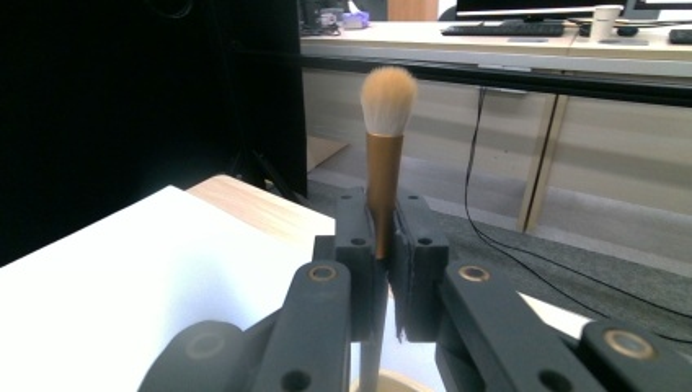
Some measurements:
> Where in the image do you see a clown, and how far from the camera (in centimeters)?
Can't see any clown
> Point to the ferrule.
(384, 244)
